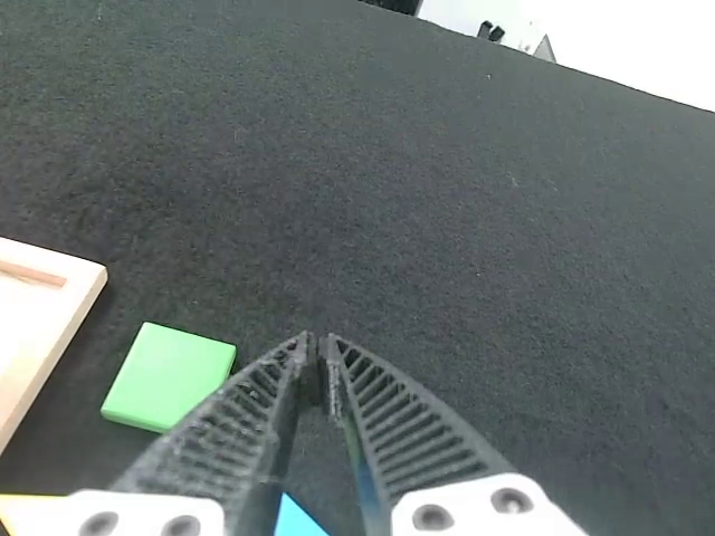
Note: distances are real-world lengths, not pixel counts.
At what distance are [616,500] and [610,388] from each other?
0.05 meters

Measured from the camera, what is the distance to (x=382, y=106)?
12.21 inches

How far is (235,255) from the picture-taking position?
221 mm

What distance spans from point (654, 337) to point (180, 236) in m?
0.23

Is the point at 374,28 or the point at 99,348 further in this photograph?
the point at 374,28

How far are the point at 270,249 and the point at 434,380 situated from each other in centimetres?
9.0

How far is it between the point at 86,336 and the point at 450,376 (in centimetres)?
14.2

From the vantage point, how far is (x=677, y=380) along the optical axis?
24.0cm

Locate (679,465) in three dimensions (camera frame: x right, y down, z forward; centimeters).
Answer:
(14.0, 8.7, 21.5)

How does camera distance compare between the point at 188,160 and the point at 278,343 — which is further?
the point at 188,160

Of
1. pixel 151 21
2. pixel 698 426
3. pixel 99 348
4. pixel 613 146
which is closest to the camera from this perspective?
pixel 99 348

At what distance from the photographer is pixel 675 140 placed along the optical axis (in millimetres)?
378

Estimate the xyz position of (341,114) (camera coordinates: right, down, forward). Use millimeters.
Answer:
(-6, -85, 294)

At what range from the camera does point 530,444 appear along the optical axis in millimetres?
204

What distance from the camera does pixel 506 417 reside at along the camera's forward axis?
208 mm

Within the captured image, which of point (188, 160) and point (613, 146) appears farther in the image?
point (613, 146)

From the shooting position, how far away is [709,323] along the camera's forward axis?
0.27 meters

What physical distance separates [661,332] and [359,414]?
0.715 ft

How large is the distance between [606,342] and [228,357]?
6.88 inches

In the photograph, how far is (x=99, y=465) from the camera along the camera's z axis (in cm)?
16.5

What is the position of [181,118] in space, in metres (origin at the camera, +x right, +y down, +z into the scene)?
(-0.086, -0.072, 0.258)

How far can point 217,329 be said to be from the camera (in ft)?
0.66

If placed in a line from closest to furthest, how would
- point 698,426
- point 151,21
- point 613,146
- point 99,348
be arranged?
point 99,348, point 698,426, point 151,21, point 613,146
